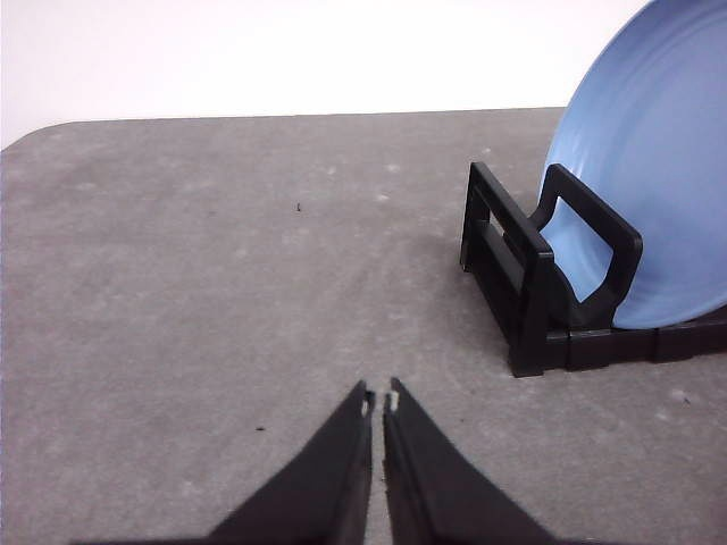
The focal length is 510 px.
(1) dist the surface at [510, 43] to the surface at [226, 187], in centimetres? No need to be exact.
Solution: 42
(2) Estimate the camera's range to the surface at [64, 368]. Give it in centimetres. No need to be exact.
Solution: 29
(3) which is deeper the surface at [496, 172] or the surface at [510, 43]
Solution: surface at [510, 43]
